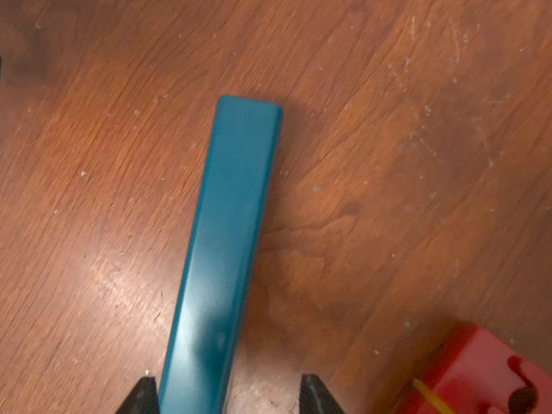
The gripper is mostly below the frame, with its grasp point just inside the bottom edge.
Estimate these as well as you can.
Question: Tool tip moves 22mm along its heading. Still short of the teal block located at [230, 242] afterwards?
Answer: Yes

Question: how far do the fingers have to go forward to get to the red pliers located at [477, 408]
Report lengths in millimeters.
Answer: About 16mm

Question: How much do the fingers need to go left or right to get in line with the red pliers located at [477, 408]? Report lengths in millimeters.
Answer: 93mm to the right

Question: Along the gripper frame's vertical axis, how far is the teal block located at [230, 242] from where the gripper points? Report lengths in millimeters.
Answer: 25mm up

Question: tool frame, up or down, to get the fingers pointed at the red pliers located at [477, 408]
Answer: Down

